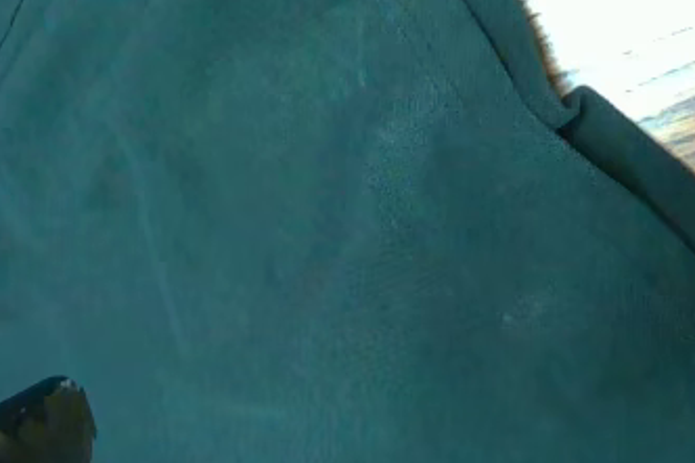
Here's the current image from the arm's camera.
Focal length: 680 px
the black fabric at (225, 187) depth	230 millimeters
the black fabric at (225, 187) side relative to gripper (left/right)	Left
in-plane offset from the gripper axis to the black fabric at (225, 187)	Left 62 millimeters, down 31 millimeters
